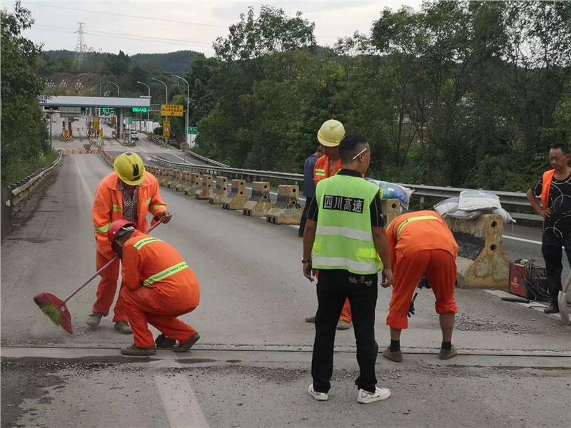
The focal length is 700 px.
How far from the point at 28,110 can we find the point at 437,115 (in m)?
16.6

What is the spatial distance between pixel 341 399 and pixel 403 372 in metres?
0.79

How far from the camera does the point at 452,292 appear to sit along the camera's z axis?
5574 millimetres

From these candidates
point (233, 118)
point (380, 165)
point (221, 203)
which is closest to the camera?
point (221, 203)

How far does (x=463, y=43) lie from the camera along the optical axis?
1129 inches

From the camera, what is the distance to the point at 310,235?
498cm

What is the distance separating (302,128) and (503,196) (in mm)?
30821

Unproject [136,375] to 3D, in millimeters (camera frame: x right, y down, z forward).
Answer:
(-1125, 1223, 5281)

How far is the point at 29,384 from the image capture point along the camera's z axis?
504 cm

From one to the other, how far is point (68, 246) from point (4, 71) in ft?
22.8

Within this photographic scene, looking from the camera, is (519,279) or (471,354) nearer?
(471,354)

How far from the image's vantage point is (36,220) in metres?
17.7

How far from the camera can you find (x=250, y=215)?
18.5 m

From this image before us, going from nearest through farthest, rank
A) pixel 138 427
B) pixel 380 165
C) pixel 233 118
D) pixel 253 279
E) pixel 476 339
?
pixel 138 427
pixel 476 339
pixel 253 279
pixel 380 165
pixel 233 118

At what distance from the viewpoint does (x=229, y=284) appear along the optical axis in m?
9.09

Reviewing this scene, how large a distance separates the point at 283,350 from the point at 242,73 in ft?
213

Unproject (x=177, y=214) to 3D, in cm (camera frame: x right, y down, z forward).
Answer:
(-298, 1, 1927)

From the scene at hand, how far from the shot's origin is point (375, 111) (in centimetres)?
3556

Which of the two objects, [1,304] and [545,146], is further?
[545,146]

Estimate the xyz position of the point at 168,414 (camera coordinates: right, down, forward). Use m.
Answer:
(-0.76, 1.29, 4.50)

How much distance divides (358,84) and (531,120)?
13775 millimetres

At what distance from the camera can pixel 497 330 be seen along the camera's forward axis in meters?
6.84

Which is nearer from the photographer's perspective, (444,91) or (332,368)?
(332,368)
